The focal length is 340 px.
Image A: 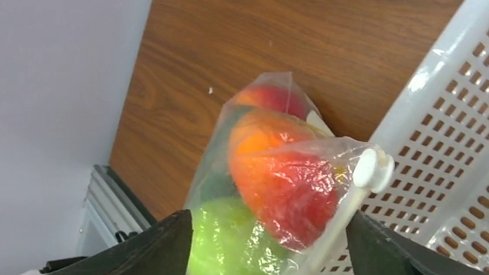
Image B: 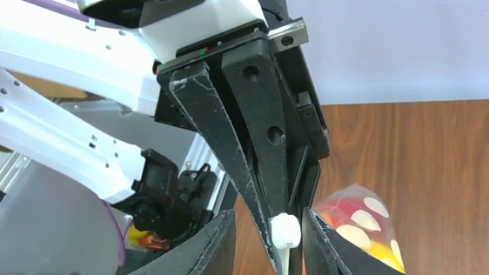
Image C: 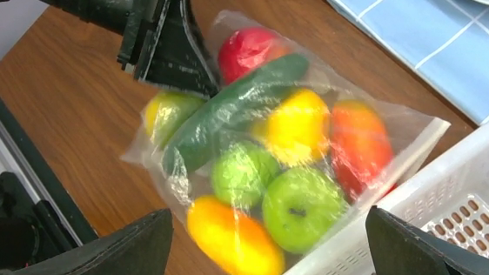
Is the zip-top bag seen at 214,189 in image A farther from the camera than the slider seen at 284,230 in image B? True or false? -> True
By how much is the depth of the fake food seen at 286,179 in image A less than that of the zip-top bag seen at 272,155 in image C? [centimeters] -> 12.2 cm
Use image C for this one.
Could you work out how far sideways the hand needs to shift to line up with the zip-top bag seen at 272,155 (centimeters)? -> Right 0.2 cm
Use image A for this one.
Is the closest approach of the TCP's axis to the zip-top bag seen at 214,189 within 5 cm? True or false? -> False
